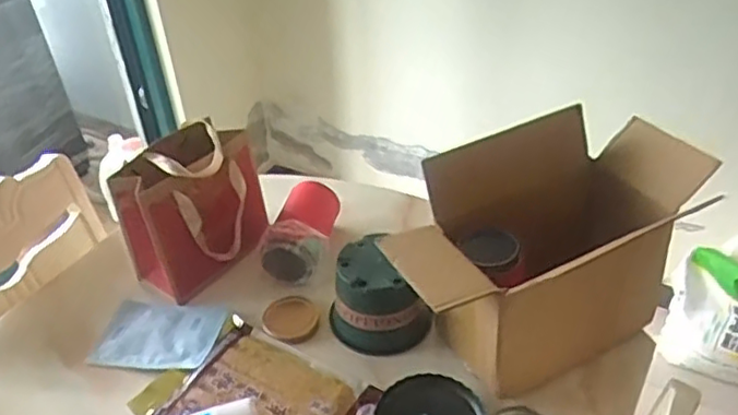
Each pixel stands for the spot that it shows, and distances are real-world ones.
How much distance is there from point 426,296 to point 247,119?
1639 mm

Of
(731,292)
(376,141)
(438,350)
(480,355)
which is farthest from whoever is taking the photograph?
(376,141)

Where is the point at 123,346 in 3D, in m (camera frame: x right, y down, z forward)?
(-0.328, 0.186, 0.925)

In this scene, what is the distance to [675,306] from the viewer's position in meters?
1.844

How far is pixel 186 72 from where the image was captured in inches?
74.47

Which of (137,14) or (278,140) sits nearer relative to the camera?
(137,14)

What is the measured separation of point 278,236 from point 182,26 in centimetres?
102.1

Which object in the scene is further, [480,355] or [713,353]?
[713,353]

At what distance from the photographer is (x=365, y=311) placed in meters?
0.879

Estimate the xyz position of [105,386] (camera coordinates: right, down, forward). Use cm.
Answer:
(-33.3, 22.6, 87.3)

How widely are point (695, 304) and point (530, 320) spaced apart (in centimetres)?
125.8

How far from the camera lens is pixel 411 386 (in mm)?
818

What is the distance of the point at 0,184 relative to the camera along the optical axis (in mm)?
1007

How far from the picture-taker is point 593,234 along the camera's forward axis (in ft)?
3.022

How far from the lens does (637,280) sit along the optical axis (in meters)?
0.814

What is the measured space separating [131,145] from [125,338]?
4.394 ft

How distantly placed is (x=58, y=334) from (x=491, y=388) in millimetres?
576

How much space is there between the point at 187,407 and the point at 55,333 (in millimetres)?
238

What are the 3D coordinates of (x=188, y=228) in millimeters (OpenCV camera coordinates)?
(-246, 29, 941)

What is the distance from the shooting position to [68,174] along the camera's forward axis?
111.3cm

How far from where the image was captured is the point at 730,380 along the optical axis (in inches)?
69.52

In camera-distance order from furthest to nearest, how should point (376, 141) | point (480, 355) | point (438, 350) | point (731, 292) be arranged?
point (376, 141) > point (731, 292) > point (438, 350) > point (480, 355)

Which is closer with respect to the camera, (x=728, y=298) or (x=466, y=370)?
(x=466, y=370)
